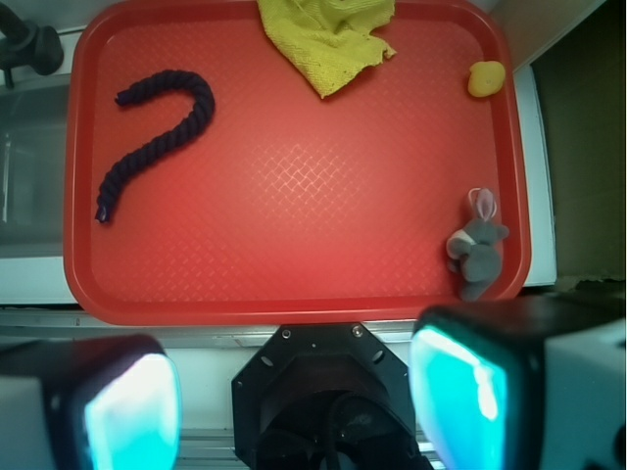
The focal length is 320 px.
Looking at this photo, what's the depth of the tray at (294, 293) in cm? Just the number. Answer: 28.9
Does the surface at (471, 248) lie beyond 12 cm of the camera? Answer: yep
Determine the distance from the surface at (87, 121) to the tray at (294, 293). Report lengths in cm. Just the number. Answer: 24.9
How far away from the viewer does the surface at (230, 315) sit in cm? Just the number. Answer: 27.2
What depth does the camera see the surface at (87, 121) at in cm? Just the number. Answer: 28.8
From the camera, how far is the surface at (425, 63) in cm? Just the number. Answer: 30.6
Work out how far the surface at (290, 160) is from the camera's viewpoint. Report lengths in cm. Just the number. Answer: 29.7
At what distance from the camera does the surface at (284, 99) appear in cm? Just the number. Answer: 30.0
